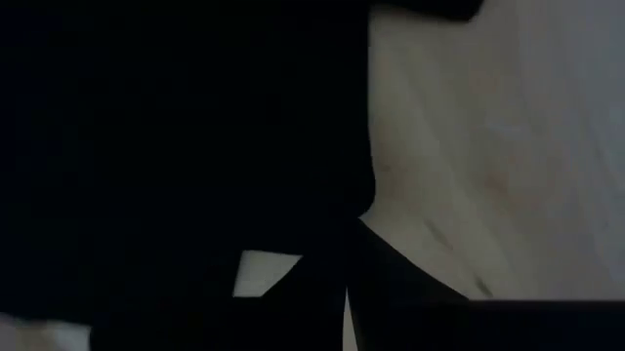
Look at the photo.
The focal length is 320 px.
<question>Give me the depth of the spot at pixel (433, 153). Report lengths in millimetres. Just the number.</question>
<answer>105</answer>
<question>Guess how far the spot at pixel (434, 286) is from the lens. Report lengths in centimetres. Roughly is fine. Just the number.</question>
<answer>6</answer>
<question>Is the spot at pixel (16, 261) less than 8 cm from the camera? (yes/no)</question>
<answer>No</answer>
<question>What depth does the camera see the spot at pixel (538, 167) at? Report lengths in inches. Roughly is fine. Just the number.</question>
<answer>4</answer>
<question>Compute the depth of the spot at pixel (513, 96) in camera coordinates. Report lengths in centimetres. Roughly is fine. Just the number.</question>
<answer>10</answer>
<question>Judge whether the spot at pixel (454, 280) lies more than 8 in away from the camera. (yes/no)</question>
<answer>No</answer>
